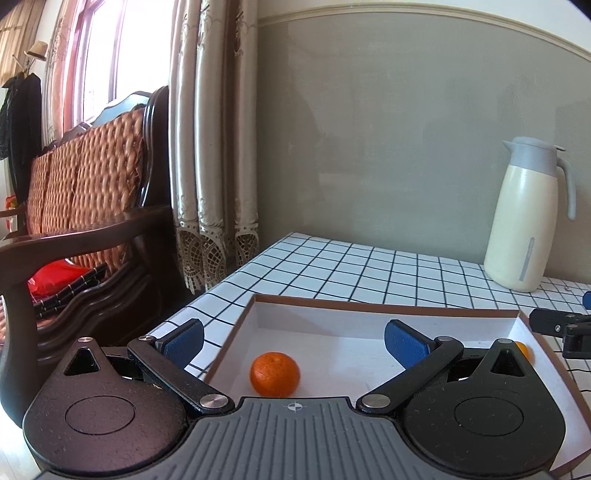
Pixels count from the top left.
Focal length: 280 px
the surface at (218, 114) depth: 0.52 metres
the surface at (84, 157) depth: 0.77 metres
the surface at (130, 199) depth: 0.63 metres
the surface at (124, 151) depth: 0.63 metres
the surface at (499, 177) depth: 0.44 metres
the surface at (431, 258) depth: 0.53 metres
